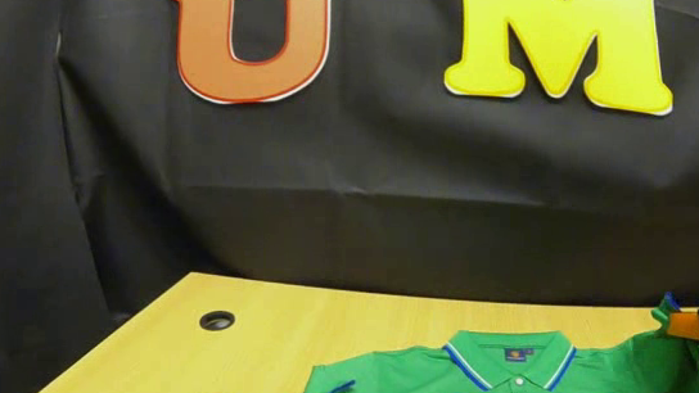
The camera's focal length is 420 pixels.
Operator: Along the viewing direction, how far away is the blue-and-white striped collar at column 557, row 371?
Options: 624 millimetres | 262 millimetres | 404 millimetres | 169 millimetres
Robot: 404 millimetres
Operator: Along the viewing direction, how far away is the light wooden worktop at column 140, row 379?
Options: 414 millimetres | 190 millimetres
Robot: 414 millimetres
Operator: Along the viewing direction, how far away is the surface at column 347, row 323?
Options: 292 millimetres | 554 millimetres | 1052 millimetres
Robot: 554 millimetres
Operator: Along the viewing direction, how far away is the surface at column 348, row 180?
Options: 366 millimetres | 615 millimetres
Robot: 615 millimetres
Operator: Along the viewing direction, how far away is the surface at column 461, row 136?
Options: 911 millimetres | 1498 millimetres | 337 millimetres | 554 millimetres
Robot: 554 millimetres
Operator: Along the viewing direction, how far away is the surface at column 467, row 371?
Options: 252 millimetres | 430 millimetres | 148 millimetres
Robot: 430 millimetres
